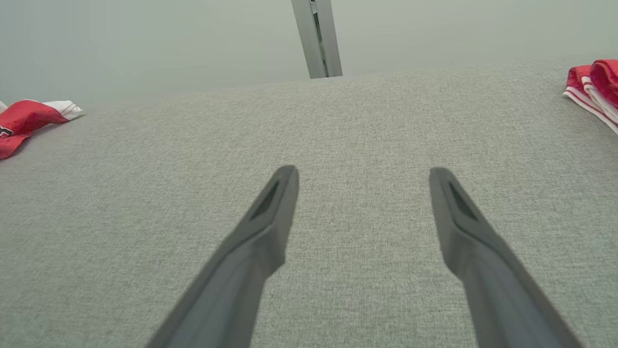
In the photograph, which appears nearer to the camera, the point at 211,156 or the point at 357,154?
the point at 357,154

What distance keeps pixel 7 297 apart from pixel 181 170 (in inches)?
5.64

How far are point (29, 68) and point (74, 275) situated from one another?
876 mm

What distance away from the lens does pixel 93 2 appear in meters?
0.728

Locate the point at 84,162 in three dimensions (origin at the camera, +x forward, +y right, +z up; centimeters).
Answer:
(36.9, -23.2, 1.2)

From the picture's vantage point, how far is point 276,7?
66.3 cm

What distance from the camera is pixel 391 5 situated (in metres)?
0.620

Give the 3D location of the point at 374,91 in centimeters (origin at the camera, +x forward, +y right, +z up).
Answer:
(36.6, 7.5, 9.5)

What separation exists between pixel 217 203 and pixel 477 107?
24.4 cm

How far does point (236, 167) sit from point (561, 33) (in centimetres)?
69.9

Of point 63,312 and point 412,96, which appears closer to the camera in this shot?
point 63,312

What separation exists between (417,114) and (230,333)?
0.276m

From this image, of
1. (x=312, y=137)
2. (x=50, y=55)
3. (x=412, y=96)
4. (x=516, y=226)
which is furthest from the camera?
(x=50, y=55)

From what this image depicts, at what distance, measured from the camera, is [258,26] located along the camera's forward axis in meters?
0.695

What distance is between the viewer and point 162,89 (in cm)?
83.2

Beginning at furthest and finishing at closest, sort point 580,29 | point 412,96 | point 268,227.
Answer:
point 580,29
point 412,96
point 268,227

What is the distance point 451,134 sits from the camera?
26.7cm

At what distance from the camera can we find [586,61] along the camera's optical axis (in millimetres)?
335

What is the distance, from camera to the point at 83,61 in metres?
0.827

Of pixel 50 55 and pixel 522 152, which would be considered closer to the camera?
pixel 522 152

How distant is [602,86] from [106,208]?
42.7 centimetres

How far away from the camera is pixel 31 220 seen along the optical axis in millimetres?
311

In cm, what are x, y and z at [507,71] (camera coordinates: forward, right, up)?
(35.0, 22.9, 11.8)
